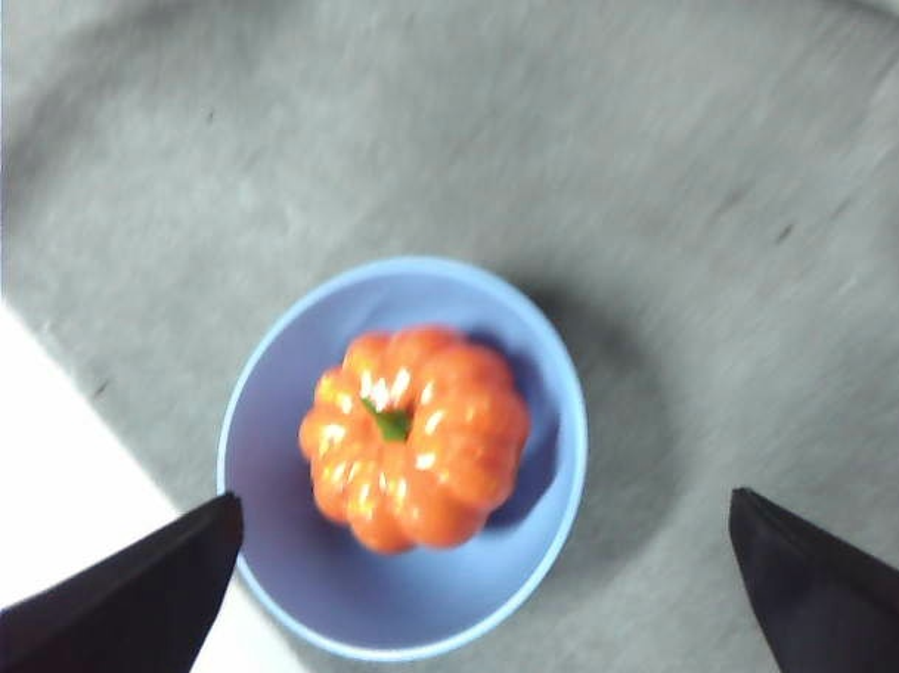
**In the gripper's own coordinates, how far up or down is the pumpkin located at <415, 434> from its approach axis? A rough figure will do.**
Down by 0.03 meters

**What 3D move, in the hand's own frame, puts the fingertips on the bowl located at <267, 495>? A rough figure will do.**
Left by 0.08 meters, down by 0.07 meters, forward by 0.11 meters

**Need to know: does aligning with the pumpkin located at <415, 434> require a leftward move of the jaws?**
Yep

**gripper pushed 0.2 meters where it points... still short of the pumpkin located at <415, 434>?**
Nope

